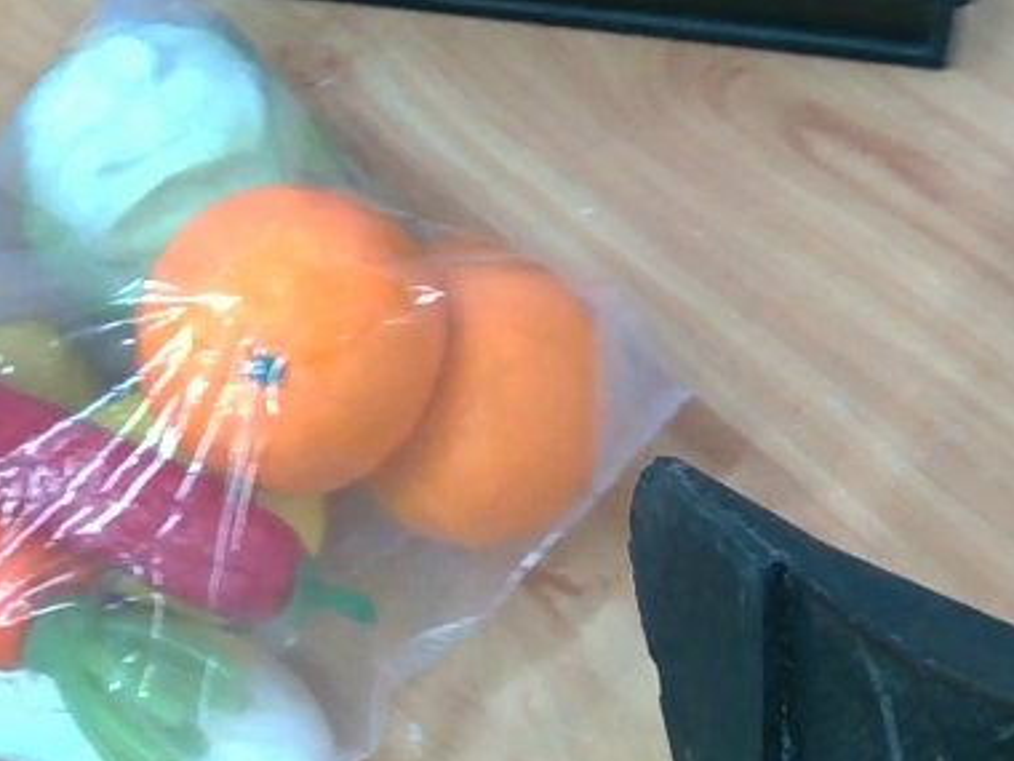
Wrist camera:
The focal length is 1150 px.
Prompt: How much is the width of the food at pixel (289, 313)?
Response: About 2.8 inches

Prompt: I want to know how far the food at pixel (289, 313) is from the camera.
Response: About 10.1 inches

